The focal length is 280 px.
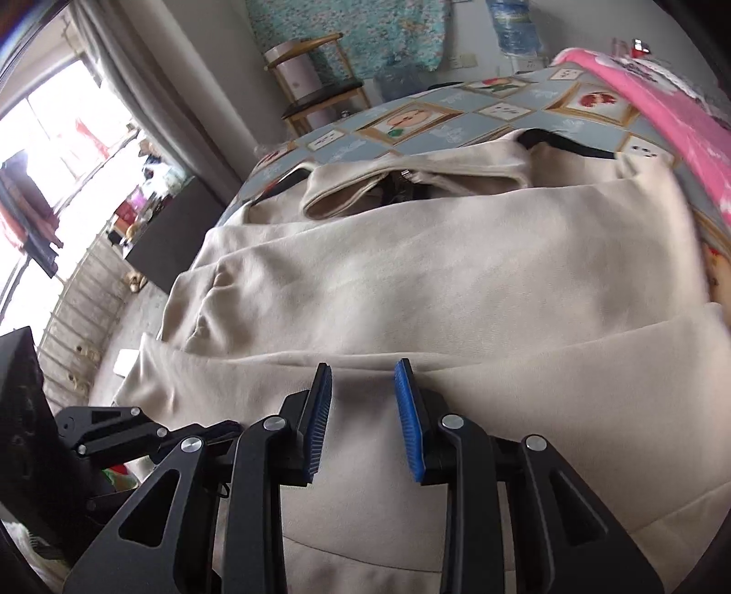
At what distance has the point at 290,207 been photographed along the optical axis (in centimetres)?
28.7

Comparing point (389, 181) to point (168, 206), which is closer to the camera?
point (389, 181)

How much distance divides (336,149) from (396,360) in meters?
0.350

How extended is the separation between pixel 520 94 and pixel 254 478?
0.519 meters

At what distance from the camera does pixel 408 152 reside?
11.33 inches

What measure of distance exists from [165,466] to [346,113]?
1.945 metres

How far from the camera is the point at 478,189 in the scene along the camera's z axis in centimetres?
17.7

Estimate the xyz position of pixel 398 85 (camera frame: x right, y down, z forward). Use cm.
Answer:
(21.2, -125.6, 126.5)

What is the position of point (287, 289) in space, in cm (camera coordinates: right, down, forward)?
(-5.6, -1.0, 20.4)

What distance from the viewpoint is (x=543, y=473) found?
0.053 meters

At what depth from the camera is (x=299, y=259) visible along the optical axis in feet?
0.711

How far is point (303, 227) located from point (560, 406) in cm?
23.4

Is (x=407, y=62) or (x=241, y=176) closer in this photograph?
(x=407, y=62)

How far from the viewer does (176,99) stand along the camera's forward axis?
1024 mm

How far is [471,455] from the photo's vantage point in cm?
6.4

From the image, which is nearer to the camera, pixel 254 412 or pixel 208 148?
pixel 254 412

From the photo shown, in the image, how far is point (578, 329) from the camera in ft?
0.338

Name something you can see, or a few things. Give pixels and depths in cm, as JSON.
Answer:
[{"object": "coat", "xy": [457, 283], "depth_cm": 15.0}]
